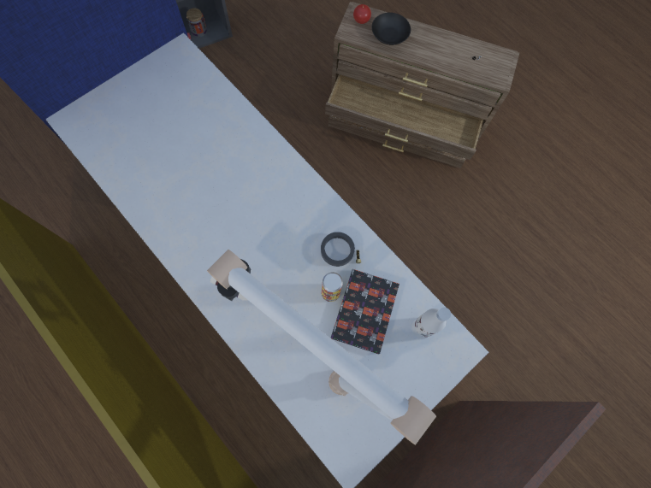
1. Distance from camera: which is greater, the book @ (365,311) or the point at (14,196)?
the point at (14,196)
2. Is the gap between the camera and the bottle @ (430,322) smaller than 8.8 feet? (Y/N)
Y
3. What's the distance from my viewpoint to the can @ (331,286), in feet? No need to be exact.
4 feet
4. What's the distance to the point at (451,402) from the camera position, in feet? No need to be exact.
6 feet
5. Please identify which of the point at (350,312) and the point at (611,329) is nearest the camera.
the point at (350,312)
